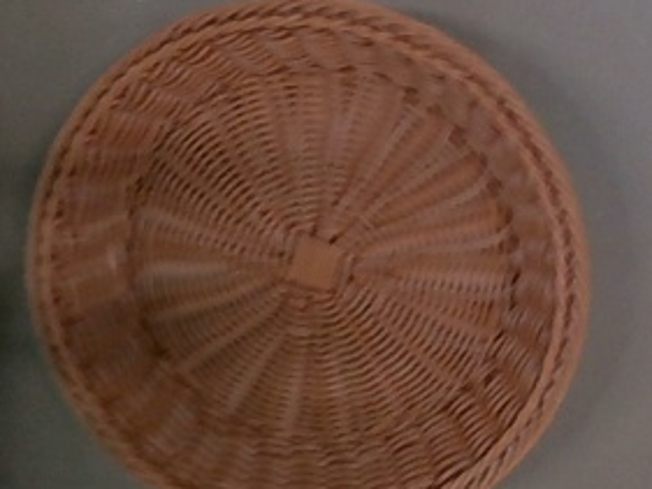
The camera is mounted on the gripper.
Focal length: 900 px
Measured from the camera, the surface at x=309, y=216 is 0.512 meters away.
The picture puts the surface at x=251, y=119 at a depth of 0.506 meters.
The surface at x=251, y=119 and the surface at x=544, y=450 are 0.257 meters apart.
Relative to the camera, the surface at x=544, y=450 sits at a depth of 0.531 meters.
